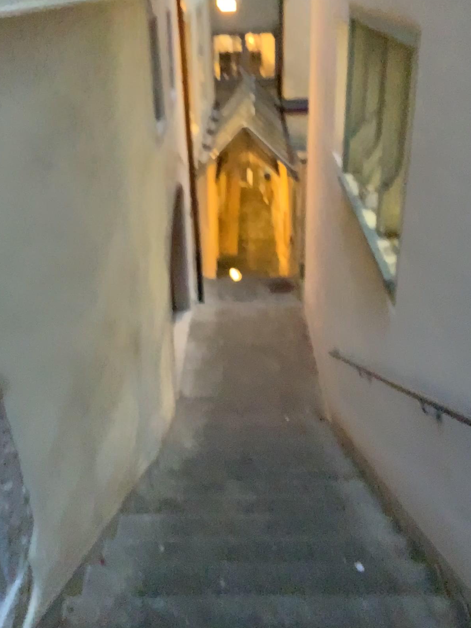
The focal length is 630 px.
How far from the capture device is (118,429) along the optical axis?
3802 millimetres

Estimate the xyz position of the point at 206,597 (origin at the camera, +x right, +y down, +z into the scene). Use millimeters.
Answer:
(-118, 1162, 2645)

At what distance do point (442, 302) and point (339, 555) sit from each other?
4.48ft

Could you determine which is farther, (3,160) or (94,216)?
(94,216)

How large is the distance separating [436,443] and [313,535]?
0.95 m

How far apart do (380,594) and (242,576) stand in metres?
0.60

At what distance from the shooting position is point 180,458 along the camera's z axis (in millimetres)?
4961

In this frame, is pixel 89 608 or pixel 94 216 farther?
pixel 94 216

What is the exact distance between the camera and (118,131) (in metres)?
3.88

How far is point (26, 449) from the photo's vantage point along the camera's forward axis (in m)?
2.22

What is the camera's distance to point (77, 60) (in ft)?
9.28

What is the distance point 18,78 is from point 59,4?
658mm

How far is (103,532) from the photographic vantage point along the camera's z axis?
3.45m

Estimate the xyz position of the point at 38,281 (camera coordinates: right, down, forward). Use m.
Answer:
(-0.72, -0.12, 2.31)

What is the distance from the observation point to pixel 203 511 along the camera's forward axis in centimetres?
381

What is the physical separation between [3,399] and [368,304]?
108 inches

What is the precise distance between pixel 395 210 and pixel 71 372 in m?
2.40

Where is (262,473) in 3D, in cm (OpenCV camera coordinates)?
(20, 114, 457)

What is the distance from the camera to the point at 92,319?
10.1ft

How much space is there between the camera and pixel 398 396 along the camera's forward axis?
349cm

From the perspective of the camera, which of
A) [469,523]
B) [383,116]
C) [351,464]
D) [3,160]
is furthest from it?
[351,464]

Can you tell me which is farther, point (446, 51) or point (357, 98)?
point (357, 98)

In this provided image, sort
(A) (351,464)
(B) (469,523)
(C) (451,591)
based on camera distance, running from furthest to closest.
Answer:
(A) (351,464), (C) (451,591), (B) (469,523)
